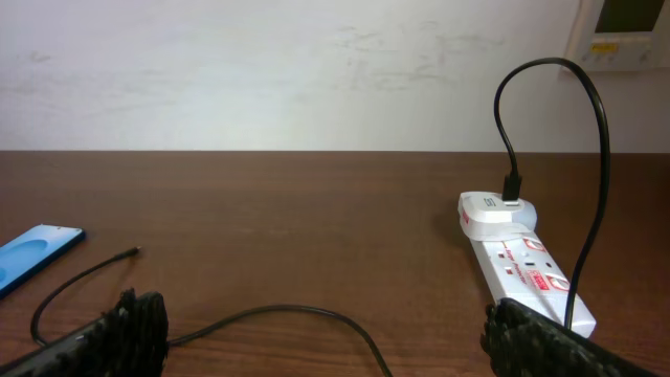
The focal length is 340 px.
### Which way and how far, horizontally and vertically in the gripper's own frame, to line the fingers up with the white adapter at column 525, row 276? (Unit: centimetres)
right 17.3, then down 12.9

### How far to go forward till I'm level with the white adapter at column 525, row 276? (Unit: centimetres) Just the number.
17.3

